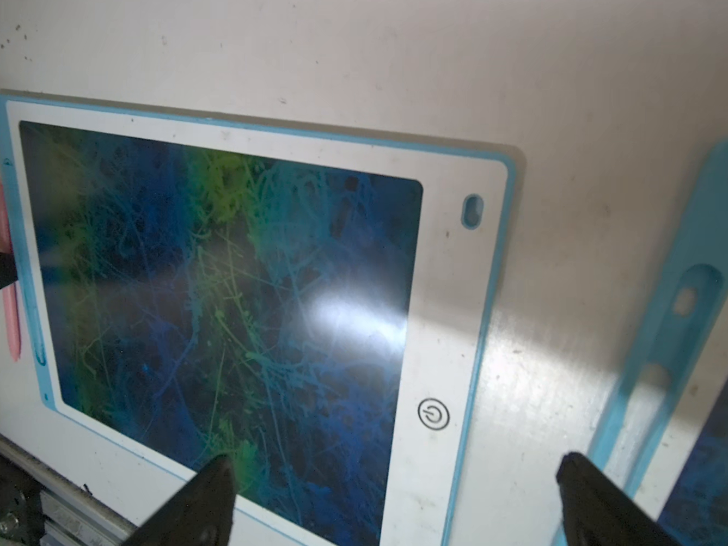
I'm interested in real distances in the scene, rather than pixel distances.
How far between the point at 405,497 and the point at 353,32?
0.177 meters

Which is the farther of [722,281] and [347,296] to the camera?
[347,296]

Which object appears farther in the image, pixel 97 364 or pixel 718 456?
pixel 97 364

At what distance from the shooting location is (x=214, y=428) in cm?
20.5

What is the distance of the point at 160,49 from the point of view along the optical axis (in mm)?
163

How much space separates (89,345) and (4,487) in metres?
0.190

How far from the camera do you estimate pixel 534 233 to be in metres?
0.118

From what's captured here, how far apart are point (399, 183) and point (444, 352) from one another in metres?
0.062

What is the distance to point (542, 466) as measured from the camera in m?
0.134

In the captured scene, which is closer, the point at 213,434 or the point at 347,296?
the point at 347,296

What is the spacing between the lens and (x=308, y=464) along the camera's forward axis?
0.596 ft

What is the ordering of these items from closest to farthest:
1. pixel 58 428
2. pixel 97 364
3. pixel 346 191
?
pixel 346 191 → pixel 97 364 → pixel 58 428

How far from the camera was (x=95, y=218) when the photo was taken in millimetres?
206

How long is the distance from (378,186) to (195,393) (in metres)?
0.149

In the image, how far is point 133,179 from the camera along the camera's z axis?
0.616 feet

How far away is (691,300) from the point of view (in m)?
0.103

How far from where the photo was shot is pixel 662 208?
103mm

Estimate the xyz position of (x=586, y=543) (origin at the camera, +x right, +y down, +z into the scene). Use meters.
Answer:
(0.054, 0.061, 0.085)

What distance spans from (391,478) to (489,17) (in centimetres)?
17.0

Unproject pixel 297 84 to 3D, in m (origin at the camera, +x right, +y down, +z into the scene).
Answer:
(-0.025, -0.067, 0.143)

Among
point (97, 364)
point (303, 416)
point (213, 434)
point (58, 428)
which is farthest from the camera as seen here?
point (58, 428)

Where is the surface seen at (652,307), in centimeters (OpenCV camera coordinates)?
(9.0, 1.0, 10.8)

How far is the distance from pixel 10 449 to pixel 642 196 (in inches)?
18.15
